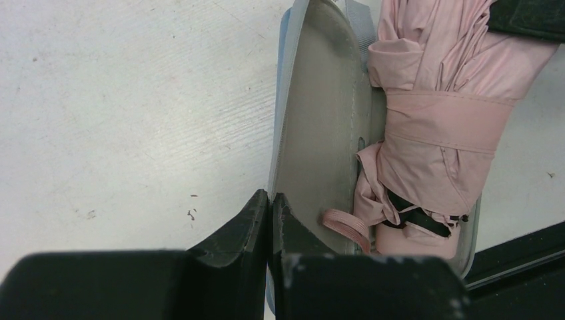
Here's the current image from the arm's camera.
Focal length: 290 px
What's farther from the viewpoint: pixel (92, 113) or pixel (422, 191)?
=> pixel (92, 113)
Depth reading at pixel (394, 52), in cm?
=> 17.9 cm
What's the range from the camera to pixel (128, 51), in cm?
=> 22.4 cm
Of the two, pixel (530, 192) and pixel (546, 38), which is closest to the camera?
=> pixel (546, 38)
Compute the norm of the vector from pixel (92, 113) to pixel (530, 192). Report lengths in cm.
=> 34.9 cm
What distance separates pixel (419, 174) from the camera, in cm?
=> 17.5 cm
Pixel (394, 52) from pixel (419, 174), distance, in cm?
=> 7.7 cm
